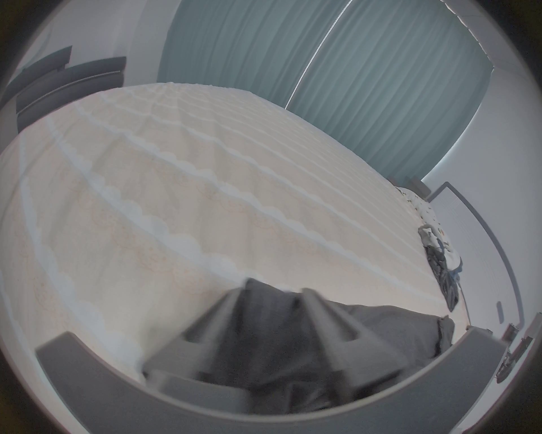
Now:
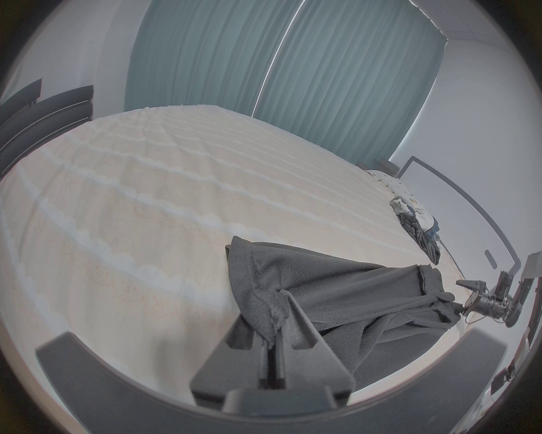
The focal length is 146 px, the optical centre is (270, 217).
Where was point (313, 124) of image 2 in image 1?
[349, 126]
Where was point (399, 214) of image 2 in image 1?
[427, 247]
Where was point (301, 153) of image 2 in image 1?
[333, 155]
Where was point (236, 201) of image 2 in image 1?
[234, 215]
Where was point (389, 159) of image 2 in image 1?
[422, 180]
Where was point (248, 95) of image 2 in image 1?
[285, 85]
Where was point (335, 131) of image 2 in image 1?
[372, 138]
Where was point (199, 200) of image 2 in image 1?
[179, 208]
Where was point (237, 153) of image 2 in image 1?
[256, 144]
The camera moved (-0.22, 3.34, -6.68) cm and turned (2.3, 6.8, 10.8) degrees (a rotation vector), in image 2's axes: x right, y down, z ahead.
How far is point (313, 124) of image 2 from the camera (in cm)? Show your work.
In image 1: (349, 126)
Lens distortion: too large to triangulate
Estimated depth ≈ 131.9 cm
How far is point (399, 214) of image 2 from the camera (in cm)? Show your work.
In image 1: (427, 247)
Lens distortion: too large to triangulate
Estimated depth ≈ 54.4 cm
